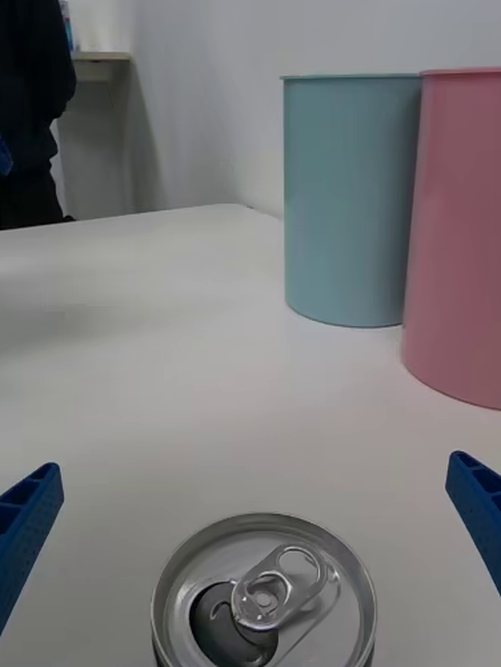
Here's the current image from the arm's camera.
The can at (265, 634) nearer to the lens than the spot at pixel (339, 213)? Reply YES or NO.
YES
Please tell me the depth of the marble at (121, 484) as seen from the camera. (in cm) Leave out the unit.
not found
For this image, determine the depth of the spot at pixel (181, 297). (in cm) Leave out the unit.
58.1
